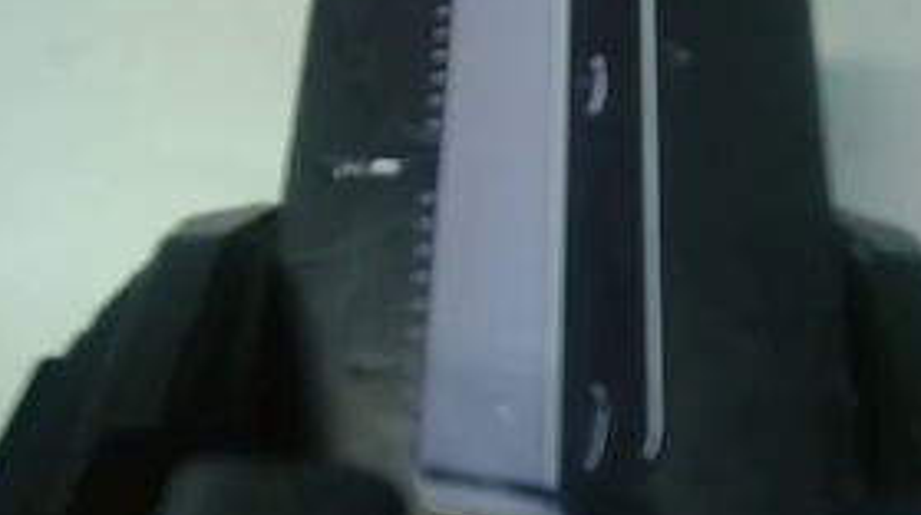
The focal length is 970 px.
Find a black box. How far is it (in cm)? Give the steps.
Location: (562, 236)
Endpoints: (288, 179), (817, 129)
Size in pixels = √((817 - 288)² + (179 - 129)²) = 531 px
Physical size ≈ 5.6 cm
Depth = focal length · physical size / size in pixels = 970 · 5.6 / 531 = 10.2 cm
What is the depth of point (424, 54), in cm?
10.6
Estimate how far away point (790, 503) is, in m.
0.086
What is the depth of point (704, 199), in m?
0.097
